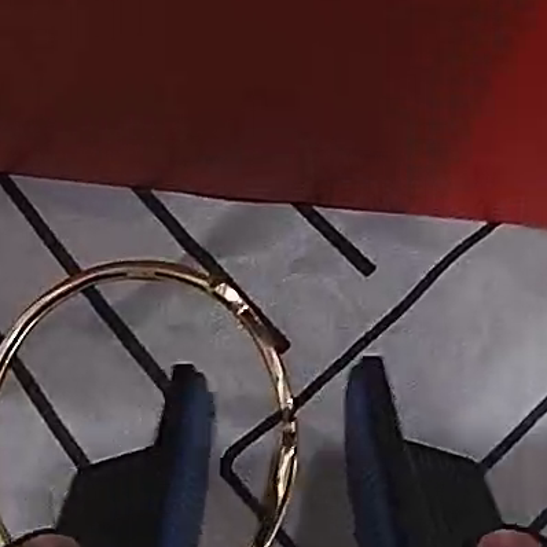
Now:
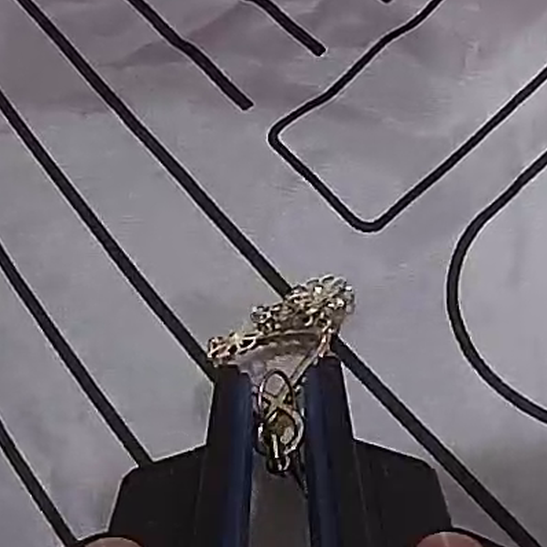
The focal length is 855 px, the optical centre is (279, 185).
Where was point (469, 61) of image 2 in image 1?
[469, 364]
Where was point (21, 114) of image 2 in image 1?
out of view
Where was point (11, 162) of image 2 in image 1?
out of view
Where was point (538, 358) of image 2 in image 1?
out of view
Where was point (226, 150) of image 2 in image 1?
hidden
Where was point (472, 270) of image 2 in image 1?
out of view
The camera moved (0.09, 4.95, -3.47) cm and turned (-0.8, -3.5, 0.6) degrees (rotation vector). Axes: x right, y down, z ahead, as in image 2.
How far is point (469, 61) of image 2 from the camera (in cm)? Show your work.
In image 1: (469, 364)
Lens distortion: too large to triangulate
Estimated depth ≈ 16.1 cm
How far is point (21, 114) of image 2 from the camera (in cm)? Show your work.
In image 1: out of view, so can't triangulate
Estimated depth ≈ 18.0 cm
